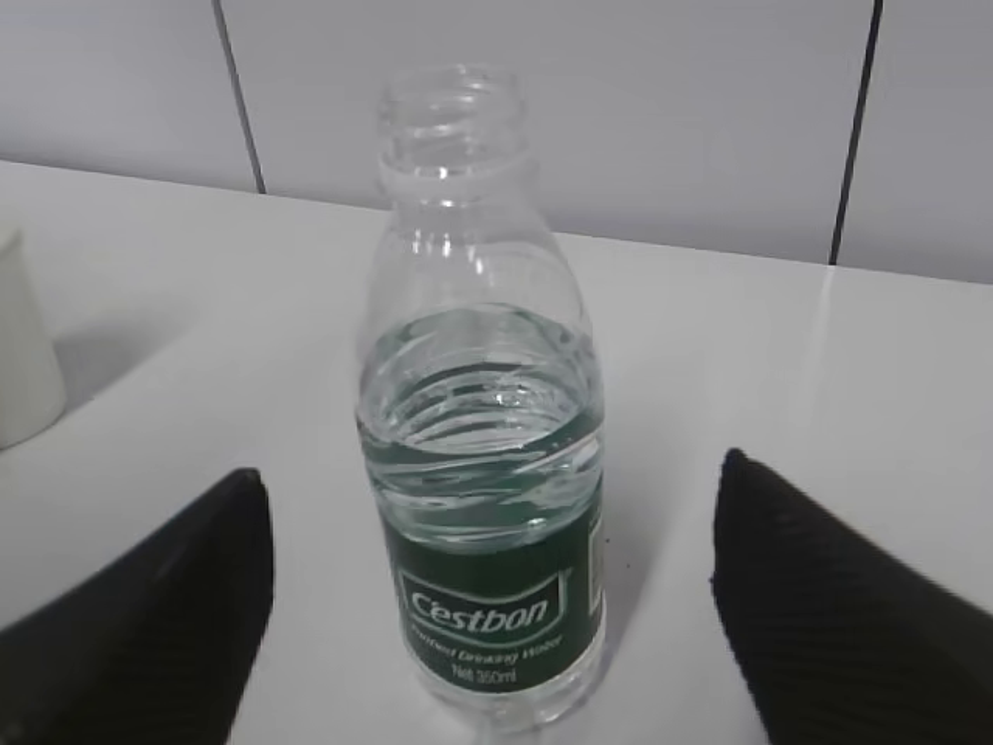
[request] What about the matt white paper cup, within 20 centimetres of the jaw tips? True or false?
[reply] false
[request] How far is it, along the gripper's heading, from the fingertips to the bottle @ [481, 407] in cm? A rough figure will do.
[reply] Roughly 5 centimetres.
